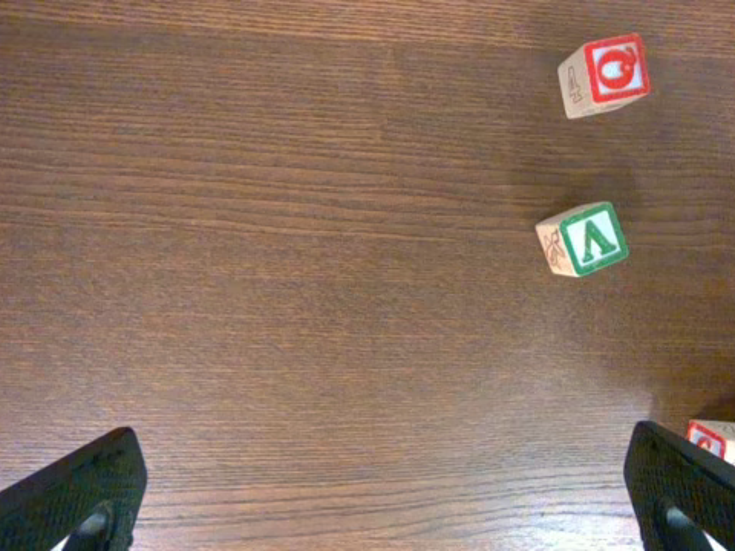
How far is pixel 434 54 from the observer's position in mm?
266

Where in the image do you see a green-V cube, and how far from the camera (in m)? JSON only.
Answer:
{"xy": [582, 241], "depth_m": 0.242}

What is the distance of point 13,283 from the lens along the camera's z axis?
264mm

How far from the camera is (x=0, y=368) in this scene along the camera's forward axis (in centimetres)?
26.6

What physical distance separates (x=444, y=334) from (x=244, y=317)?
109mm

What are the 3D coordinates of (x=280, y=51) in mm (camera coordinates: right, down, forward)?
(-45, -118, 263)

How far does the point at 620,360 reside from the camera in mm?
277

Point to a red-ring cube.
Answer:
(602, 74)

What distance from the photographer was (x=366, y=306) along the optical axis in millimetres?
271

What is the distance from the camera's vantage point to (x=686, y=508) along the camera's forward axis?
75 mm

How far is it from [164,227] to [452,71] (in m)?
0.174

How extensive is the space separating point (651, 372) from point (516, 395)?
0.263 feet

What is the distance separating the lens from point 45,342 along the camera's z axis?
10.49 inches

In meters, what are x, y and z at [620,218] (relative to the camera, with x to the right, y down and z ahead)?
(0.143, -0.032, 0.273)

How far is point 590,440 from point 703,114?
0.645ft

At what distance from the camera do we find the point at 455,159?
269mm
